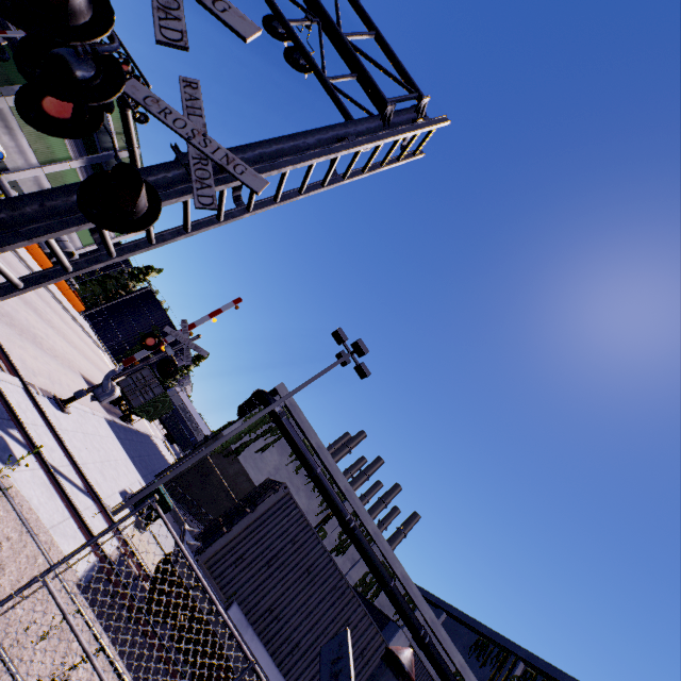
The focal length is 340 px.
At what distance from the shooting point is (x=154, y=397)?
24.0m

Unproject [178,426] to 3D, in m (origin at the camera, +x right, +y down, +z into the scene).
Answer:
(-33.98, 17.94, 71.31)

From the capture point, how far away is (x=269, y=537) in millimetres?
8797

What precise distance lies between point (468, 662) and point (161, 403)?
36.5 meters

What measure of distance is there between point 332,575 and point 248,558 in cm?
231

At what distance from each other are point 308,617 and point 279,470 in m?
18.3

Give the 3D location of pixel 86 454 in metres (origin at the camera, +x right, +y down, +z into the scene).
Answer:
(-8.40, 3.79, 11.27)

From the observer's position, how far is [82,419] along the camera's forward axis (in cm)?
1355

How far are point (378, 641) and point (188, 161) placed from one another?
11615 millimetres

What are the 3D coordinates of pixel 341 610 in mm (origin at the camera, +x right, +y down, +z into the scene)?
(14, 7074, 8930)

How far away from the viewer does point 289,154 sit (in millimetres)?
4969

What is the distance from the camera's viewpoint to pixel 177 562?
784 centimetres

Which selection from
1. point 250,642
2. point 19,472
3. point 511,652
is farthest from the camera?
point 511,652

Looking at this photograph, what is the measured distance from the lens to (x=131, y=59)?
578 inches

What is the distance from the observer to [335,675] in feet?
4.33

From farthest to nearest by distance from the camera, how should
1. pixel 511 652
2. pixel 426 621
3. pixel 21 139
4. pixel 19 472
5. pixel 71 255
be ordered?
pixel 71 255 > pixel 21 139 > pixel 511 652 > pixel 426 621 > pixel 19 472

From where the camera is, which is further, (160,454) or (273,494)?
(160,454)

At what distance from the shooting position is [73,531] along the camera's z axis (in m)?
7.18

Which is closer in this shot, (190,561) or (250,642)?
(190,561)

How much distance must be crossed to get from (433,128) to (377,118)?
108 centimetres

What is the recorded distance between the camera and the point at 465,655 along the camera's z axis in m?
32.3

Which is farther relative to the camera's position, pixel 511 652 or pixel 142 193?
pixel 511 652

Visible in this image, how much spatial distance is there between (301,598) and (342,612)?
1187 millimetres
